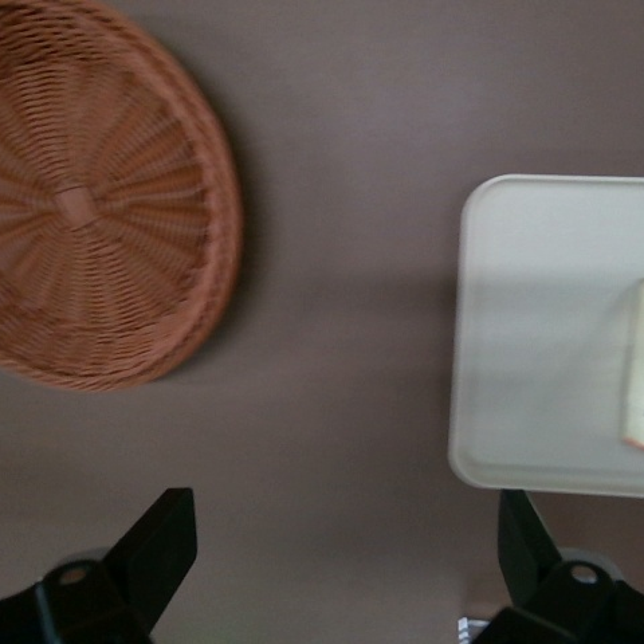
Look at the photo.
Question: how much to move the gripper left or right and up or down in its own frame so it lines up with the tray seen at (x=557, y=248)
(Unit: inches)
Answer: Right 5.7 in and up 2.9 in.

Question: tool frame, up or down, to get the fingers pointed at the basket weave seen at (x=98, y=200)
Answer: Up.

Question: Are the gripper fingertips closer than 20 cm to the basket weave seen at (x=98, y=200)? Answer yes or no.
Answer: No.

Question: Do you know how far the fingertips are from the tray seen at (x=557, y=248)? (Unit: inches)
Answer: Around 12.0 in.

